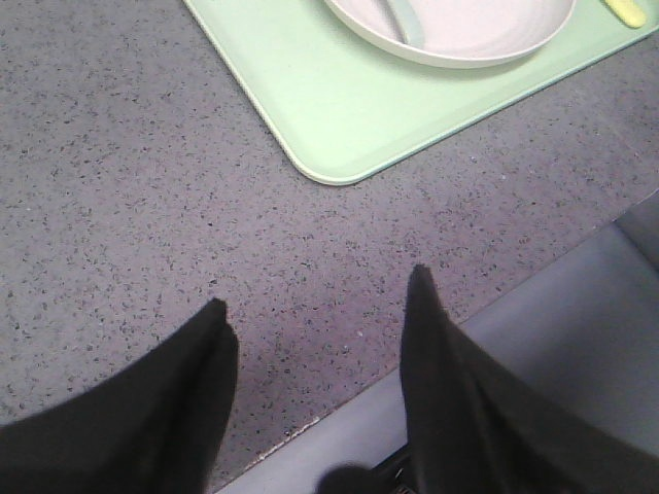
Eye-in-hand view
**What distance is pixel [303, 389] from the camera at in m? Answer in JSON.**
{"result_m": 0.279}

**How far is pixel [97, 339] to pixel [101, 160] in m? Answer in JSON.**
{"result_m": 0.115}

**How much farther from the camera is pixel [609, 38] than pixel [552, 415] in m? Answer in JSON.**
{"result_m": 0.353}

**Please give distance of pixel [312, 30] from pixel [328, 198]. Answer in m. Answer in JSON.**
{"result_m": 0.145}

**Which of pixel [312, 30] and pixel [101, 160] is the camera farther from? Answer in JSON.**
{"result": "pixel [312, 30]"}

**Camera-wise, pixel [97, 339] or pixel [328, 198], which is closer? Answer in JSON.**
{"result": "pixel [97, 339]"}

**distance pixel [552, 415] and pixel [303, 389]
Answer in m. Answer in JSON.**
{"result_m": 0.219}

